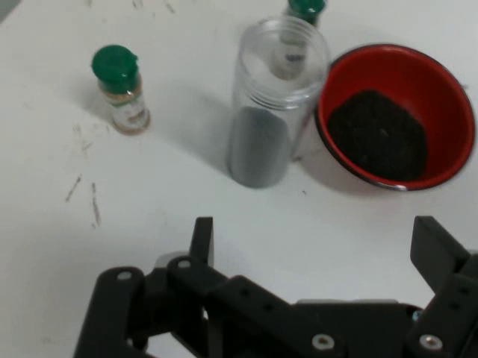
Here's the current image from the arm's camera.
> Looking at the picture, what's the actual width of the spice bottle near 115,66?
0.033 m
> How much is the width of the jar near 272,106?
0.058 m
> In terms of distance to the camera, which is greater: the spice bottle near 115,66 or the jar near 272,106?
the spice bottle
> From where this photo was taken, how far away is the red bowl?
0.472 m
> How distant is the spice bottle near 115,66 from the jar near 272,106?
0.152 m
